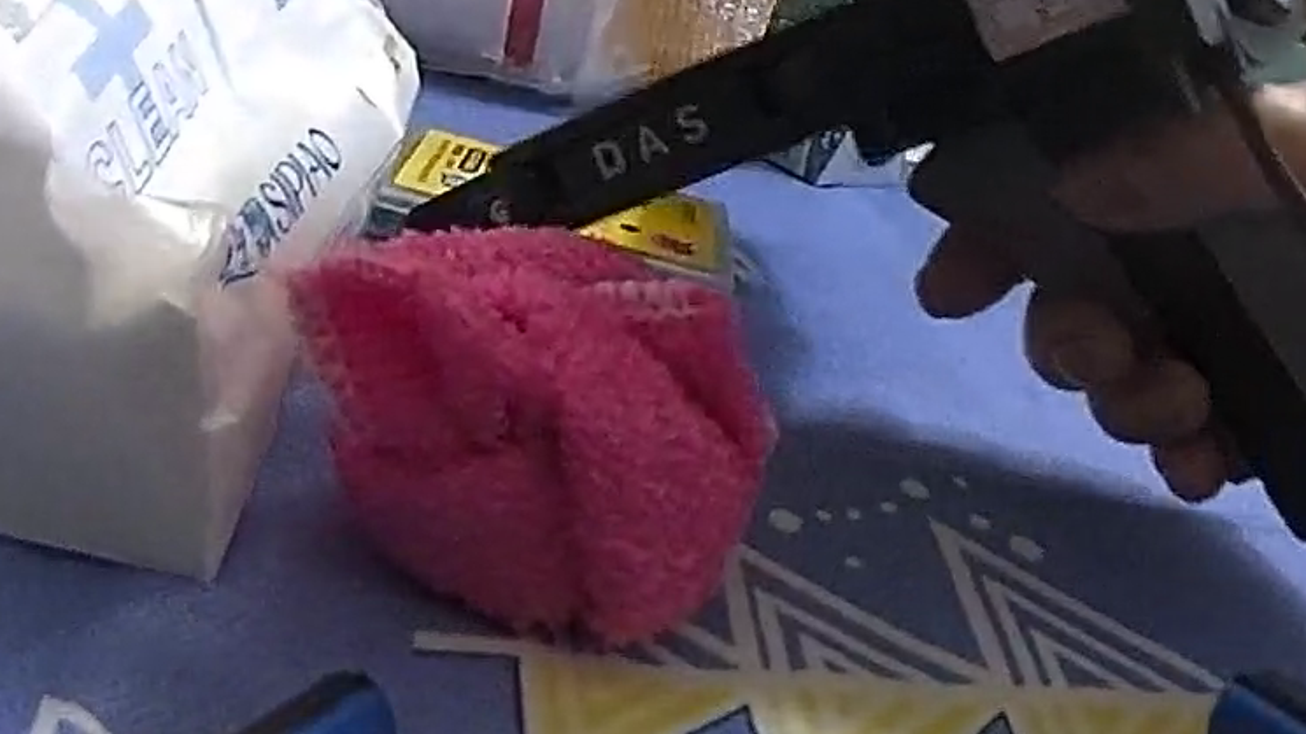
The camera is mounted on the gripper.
From the image, the width of the pink towel at [547, 416] is estimated at 0.063 m.
Straight-line distance, the pink towel at [547, 416] to the white tissue pack at [2, 289]: 0.076 m.
